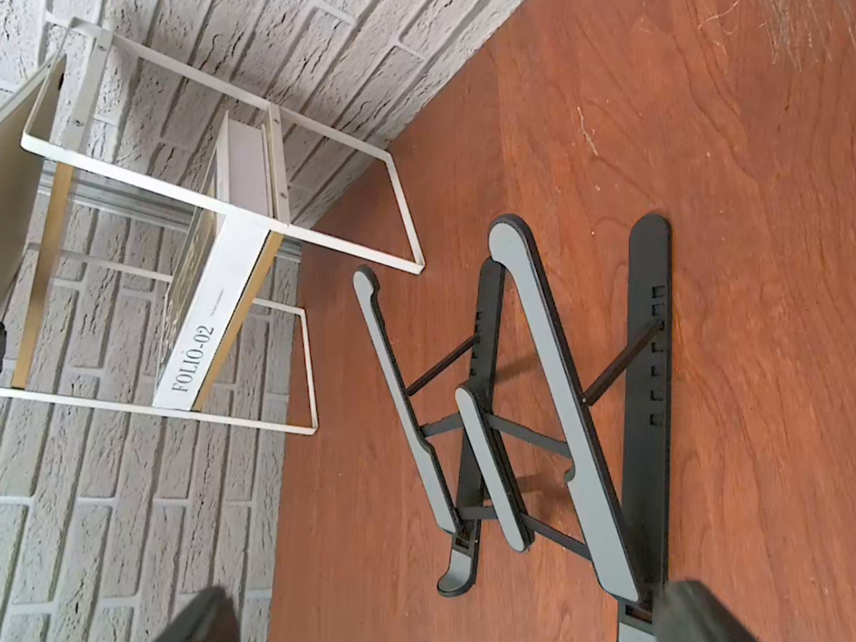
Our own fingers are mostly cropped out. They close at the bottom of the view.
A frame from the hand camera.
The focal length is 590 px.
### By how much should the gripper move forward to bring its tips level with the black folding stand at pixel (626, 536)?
166 millimetres

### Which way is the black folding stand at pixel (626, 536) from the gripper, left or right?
right

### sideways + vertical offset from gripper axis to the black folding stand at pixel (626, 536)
91 millimetres to the right, 169 millimetres down

